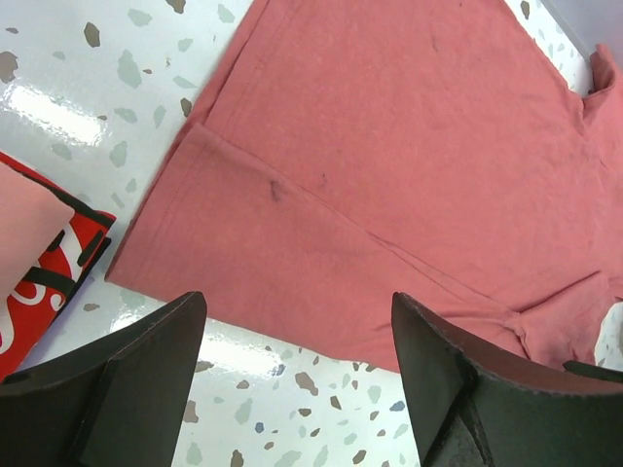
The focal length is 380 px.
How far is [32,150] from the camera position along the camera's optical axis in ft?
0.727

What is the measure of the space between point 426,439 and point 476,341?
0.032 metres

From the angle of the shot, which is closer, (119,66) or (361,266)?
(119,66)

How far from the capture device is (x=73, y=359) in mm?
82

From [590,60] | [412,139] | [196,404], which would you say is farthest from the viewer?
[590,60]

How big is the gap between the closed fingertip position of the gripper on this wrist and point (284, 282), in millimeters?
156

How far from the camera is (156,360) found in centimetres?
10.2

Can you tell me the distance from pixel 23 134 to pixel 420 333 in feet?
0.805

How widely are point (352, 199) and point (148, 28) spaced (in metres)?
0.194

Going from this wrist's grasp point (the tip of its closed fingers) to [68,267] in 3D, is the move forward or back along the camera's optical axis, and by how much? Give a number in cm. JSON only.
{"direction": "forward", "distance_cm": 4.3}

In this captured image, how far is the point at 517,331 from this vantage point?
1.486 feet

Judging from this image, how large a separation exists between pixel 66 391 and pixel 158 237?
20.0 centimetres

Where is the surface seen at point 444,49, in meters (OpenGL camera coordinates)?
(0.121, 0.179, -0.360)

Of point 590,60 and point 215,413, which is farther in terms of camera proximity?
point 590,60

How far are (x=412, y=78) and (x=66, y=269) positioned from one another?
1.015 ft

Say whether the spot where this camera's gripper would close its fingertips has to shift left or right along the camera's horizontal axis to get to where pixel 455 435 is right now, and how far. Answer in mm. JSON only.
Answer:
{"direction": "right", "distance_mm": 39}

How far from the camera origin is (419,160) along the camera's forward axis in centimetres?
35.9

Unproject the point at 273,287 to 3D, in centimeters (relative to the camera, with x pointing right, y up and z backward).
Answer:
(-3.5, -4.0, -29.8)

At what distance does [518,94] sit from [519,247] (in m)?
0.173

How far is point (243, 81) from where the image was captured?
0.273 m

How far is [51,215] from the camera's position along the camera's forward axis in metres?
0.163

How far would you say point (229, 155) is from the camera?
0.888 feet

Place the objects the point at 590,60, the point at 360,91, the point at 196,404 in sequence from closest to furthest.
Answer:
the point at 196,404 → the point at 360,91 → the point at 590,60

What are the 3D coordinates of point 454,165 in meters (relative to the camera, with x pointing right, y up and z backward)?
(0.137, 0.071, -0.381)

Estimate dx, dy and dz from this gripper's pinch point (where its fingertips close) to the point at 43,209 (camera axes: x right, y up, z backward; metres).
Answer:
(-0.108, 0.036, -0.011)

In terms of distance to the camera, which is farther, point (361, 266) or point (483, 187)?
point (483, 187)

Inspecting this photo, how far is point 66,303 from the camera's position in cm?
21.1
